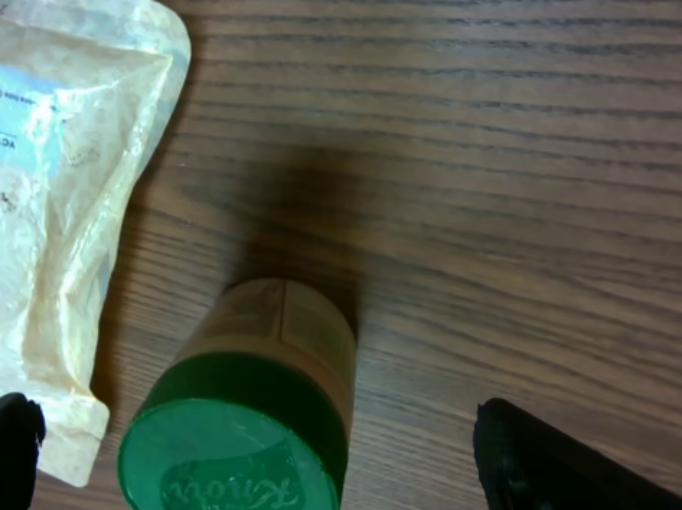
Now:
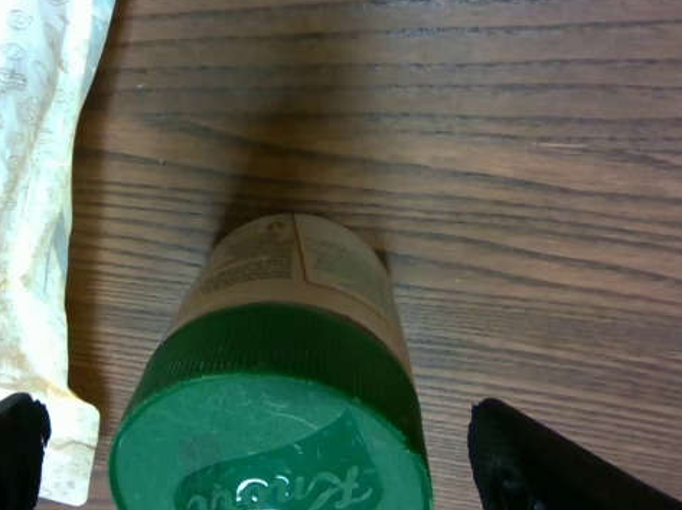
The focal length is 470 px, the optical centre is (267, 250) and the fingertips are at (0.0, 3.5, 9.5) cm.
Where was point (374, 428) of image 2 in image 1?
[302, 453]
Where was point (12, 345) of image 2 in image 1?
[50, 346]
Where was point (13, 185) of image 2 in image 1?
[76, 227]
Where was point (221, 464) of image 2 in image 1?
[195, 462]
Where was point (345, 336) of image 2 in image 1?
[297, 385]
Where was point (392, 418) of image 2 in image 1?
[315, 448]
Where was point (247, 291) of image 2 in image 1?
[235, 341]
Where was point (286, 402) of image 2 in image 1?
[245, 425]
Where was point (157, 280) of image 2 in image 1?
[174, 312]
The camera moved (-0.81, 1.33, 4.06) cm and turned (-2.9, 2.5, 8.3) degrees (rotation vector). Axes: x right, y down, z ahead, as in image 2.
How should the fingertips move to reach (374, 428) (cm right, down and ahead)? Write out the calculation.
In image 1: (302, 453)
Lens distortion: small
With the camera's turn undone = (302, 453) rotated by (2.9, -2.5, -8.3) degrees = (308, 419)
Disparity in x = 308 - 374 = -66 px
Pixels from centre = 308 - 267 = 41 px
Depth = (focal length * move right - pixels from centre * move ahead) / disparity = (470 * (-0.81) - 41 * 4.06) / (-66) = (-380.7 - 166.46) / (-66) = -547.16 / (-66) = 8.3 cm
Right of the camera = (x - centre x) * depth / focal length = (374 - 267) * 8.3 / 470 = 1.9 cm
Down from the camera = (y - centre y) * depth / focal length = (428 - 250) * 8.3 / 470 = 3.1 cm
From the fingertips = (right, down, depth) - fingertips = (1.9, 3.1, 8.3) - (0.0, 3.5, 9.5) = (1.9, -0.4, -1.2) cm
If I closed now, would that point be between the fingertips? yes
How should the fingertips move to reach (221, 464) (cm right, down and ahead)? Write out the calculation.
In image 1: (195, 462)
Lens distortion: small
With the camera's turn undone = (195, 462) rotated by (2.9, -2.5, -8.3) degrees = (205, 445)
Disparity in y = 445 - 464 = -19 px
Pixels from centre = 445 - 250 = 195 px
Depth = (focal length * move down - pixels from centre * move ahead) / disparity = (470 * 1.33 - 195 * 4.06) / (-19) = (625.1 - 791.7) / (-19) = -166.6 / (-19) = 8.8 cm
Right of the camera = (x - centre x) * depth / focal length = (221 - 267) * 8.8 / 470 = -0.9 cm
Down from the camera = (y - centre y) * depth / focal length = (464 - 250) * 8.8 / 470 = 4.0 cm
From the fingertips = (right, down, depth) - fingertips = (-0.9, 4.0, 8.8) - (0.0, 3.5, 9.5) = (-0.9, 0.5, -0.7) cm
If I closed now, would that point be between the fingertips? yes
